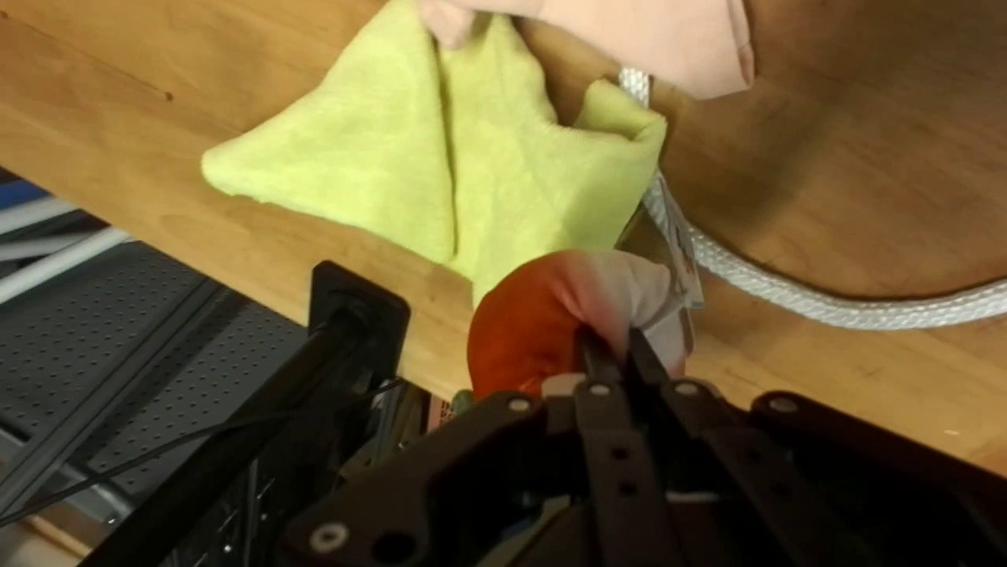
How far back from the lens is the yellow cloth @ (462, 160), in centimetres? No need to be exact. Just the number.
31

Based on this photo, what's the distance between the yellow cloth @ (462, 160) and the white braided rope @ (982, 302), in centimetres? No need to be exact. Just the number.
25

